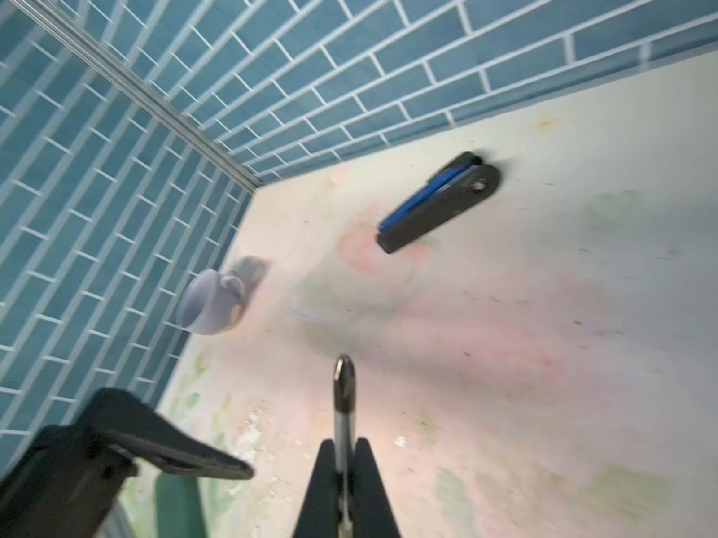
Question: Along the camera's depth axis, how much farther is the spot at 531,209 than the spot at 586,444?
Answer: 0.110m

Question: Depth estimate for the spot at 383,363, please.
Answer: 0.359m

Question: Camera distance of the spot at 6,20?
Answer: 0.498m

